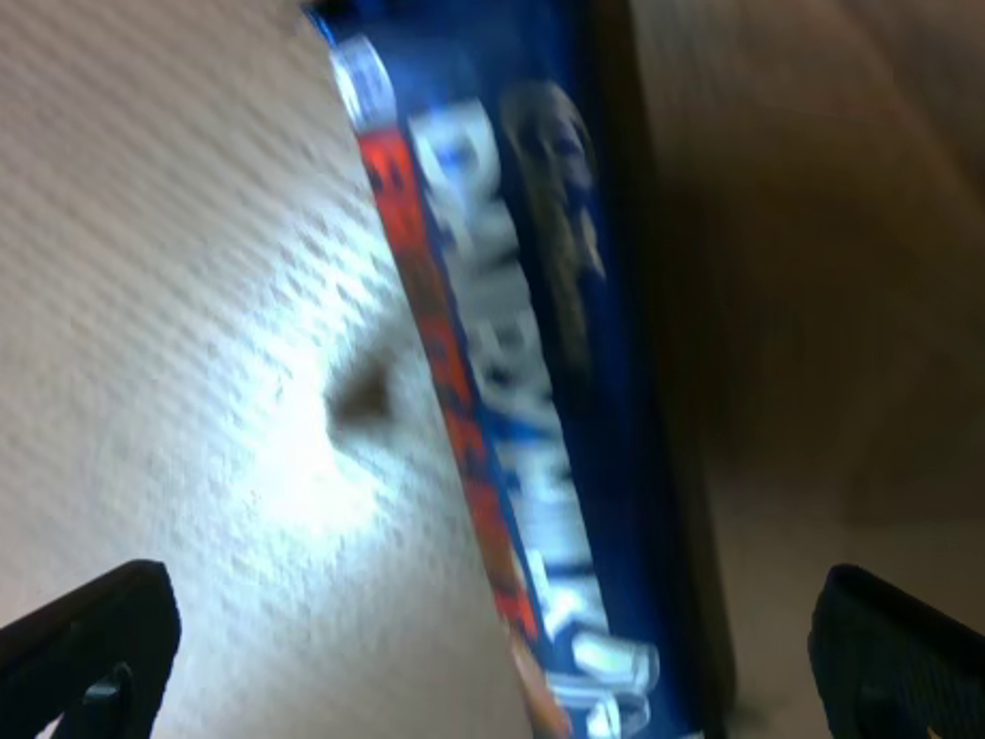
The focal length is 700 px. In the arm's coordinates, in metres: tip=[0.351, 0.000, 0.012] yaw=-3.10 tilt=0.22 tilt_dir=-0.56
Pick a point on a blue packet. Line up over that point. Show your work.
Blue packet: at (465, 56)
Going straight down, the gripper lands at: (491, 569)
Gap right in the picture: about -0.003 m
Gap up in the picture: about 0.069 m
Picture right, in the arm's axes = (cos(yaw), sin(yaw)) = (cos(-3.10), sin(-3.10)) = (-0.999, -0.042)
Picture up, in the arm's axes = (-sin(yaw), cos(yaw)) = (0.042, -0.999)
Move = gap right * picture right + gap up * picture up = -0.003 * (-0.999, -0.042) + 0.069 * (0.042, -0.999) = (0.006, -0.069) m
Goal = tip + move = (0.351, 0.000) + (0.006, -0.069) = (0.357, -0.069) m
Distance to move = sqrt(0.006^2 + (-0.069)^2) = 0.069 m
Lined up to begin with (within 0.02 m)? 0.069 >= 0.02, so no
